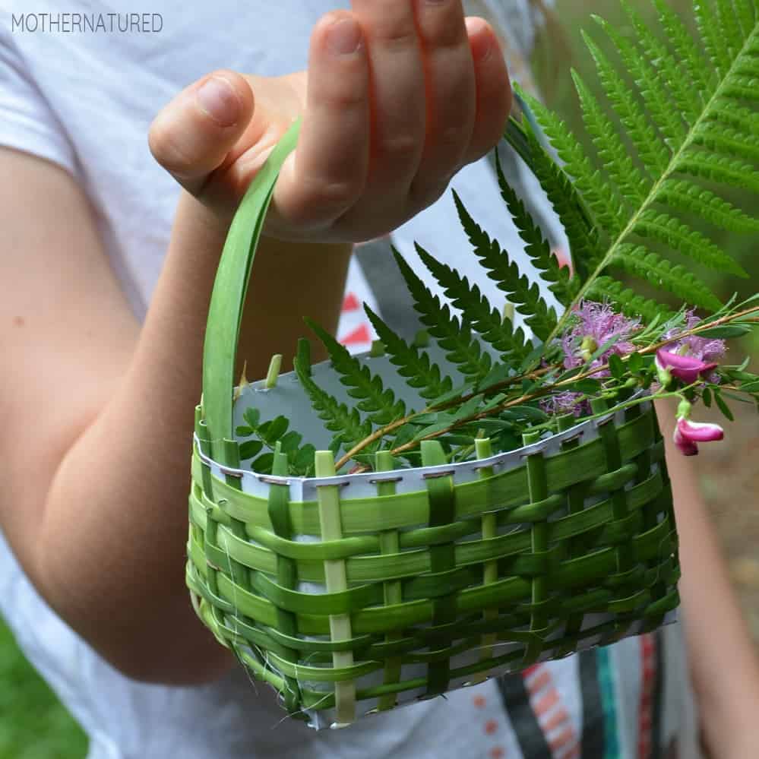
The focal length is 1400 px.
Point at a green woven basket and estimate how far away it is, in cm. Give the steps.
Position in the image: (415, 539)
Edges: (191, 484), (675, 598)
Size in pixels = √((675 − 191)² + (598 − 484)²) = 497 px
Actual size ≈ 13.0 cm
Distance = focal length × actual size / size in pixels = 1400 × 13.0 / 497 = 36.6 cm
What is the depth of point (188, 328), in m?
0.458
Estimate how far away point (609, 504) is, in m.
0.385
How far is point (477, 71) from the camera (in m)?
0.368
